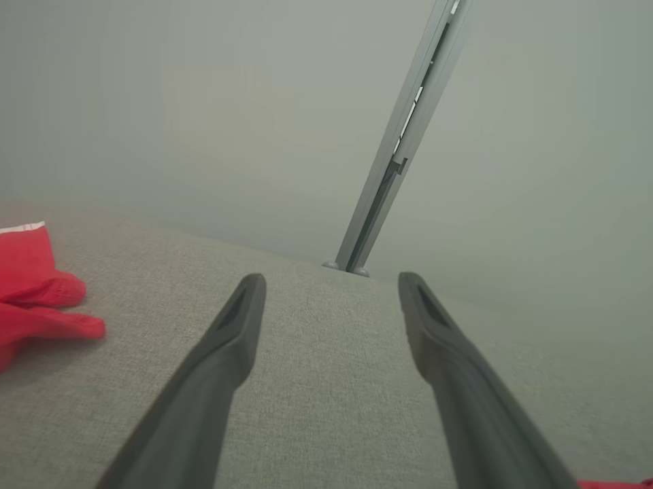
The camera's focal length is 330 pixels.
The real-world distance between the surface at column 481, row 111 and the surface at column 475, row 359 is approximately 67.7 cm.
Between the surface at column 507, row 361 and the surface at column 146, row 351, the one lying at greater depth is the surface at column 507, row 361.
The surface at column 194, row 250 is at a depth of 37.8 cm.
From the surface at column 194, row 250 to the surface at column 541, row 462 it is 37.6 cm.
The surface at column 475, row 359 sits 7.0 cm from the camera.
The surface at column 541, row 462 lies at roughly 5.0 cm from the camera.
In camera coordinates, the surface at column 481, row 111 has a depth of 63.1 cm.
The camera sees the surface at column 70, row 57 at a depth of 55.4 cm.
